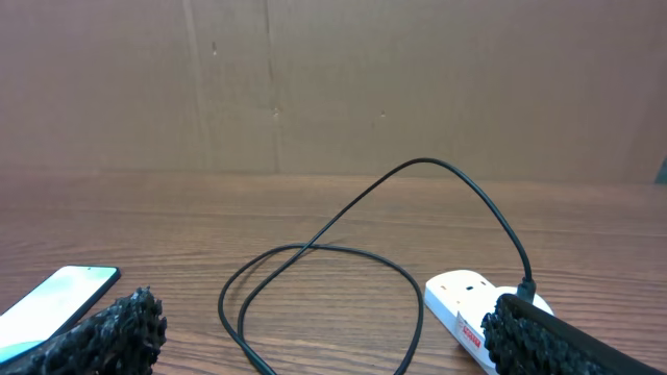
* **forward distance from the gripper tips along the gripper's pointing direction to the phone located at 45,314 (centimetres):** 17.5
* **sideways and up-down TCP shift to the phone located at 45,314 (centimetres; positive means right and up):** -28.4, -18.2
